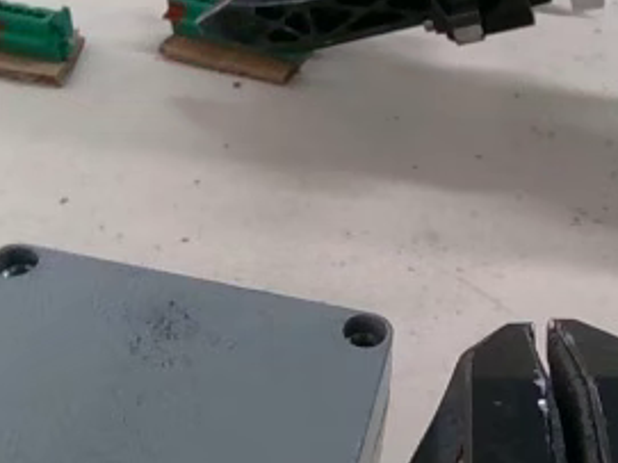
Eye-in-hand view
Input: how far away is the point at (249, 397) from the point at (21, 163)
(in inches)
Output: Around 5.9 in, point to point.
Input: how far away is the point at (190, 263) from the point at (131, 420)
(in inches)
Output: Around 4.1 in, point to point.
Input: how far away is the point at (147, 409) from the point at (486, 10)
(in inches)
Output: Around 6.8 in, point to point.
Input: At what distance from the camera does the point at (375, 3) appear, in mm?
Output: Close to 263 mm.
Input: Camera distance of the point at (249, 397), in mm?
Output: Roughly 141 mm from the viewpoint.
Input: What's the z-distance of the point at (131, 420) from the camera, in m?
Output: Maybe 0.138 m.
